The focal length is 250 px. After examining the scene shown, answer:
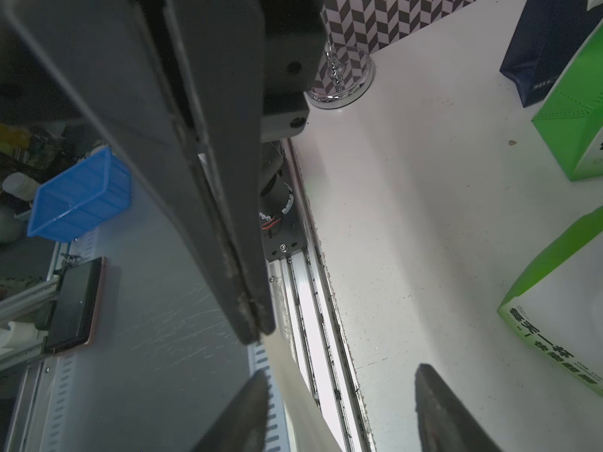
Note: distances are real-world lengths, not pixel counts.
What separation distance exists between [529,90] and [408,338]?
39.2 centimetres

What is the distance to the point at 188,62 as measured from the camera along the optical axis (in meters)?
0.058

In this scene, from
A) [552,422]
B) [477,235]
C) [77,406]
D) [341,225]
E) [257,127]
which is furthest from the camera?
[77,406]

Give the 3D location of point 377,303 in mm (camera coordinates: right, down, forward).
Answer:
(104, 99, 332)

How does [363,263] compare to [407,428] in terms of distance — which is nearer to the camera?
[407,428]

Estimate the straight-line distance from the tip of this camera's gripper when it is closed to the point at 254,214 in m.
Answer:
0.066

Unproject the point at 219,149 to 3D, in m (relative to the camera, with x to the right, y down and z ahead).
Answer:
(-0.019, -0.017, 0.064)

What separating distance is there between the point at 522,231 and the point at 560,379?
6.34 inches

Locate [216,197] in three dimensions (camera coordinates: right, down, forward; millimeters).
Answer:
(-21, -7, 67)

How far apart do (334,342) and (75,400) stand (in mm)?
458

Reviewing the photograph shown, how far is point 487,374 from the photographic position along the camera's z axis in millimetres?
260

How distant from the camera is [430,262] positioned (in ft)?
1.082

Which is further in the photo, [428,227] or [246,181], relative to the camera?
[428,227]

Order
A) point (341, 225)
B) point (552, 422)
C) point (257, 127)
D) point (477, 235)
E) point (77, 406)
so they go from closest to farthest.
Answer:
point (257, 127), point (552, 422), point (477, 235), point (341, 225), point (77, 406)

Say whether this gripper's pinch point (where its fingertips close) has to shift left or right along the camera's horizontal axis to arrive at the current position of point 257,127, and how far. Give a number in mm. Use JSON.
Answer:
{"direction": "left", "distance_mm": 24}

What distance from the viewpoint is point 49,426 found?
44.9 centimetres

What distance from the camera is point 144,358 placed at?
435 mm

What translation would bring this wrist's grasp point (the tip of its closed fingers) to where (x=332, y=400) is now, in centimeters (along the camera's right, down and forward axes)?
(2.5, 14.8, 21.3)

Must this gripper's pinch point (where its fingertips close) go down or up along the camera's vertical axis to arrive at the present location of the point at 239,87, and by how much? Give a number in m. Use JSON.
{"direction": "up", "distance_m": 0.085}

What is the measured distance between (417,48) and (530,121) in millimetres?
267

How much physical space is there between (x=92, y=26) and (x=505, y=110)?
0.517m

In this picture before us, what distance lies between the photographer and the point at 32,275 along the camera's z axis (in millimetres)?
650

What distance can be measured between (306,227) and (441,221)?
0.673ft

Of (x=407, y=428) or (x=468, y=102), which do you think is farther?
(x=468, y=102)

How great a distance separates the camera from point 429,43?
1.662ft

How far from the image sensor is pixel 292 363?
0.091 meters

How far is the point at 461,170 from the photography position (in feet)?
1.211
